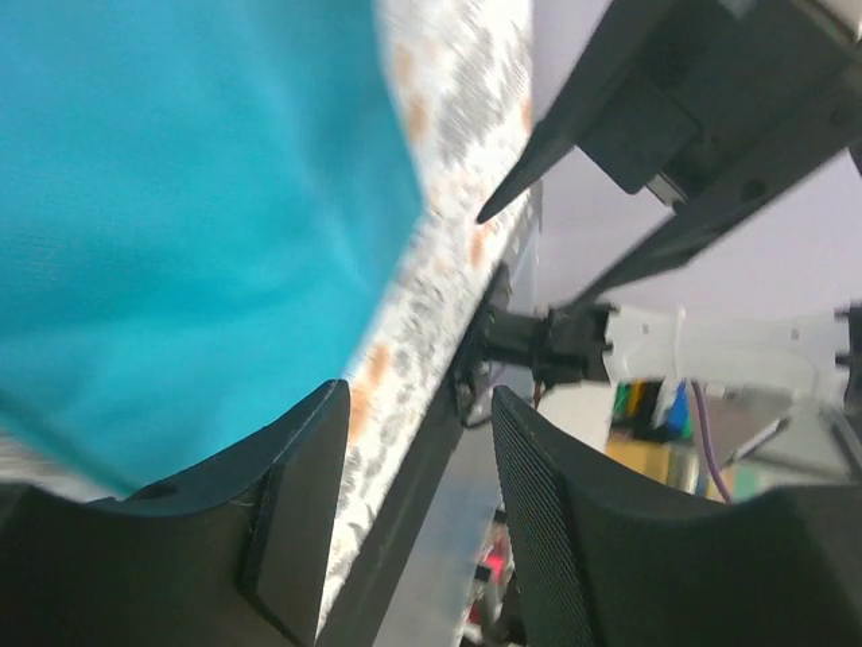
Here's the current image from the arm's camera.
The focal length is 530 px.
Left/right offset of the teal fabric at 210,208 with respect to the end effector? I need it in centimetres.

6.9 centimetres to the left.

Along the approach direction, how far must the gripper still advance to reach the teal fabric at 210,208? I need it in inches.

Roughly 2.4 inches.

